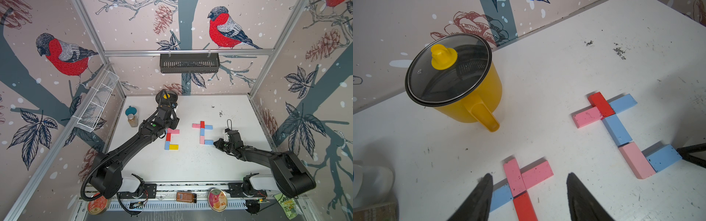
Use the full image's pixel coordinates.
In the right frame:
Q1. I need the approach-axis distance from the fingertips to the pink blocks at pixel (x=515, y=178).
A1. 10.1cm forward.

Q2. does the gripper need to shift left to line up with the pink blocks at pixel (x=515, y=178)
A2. yes

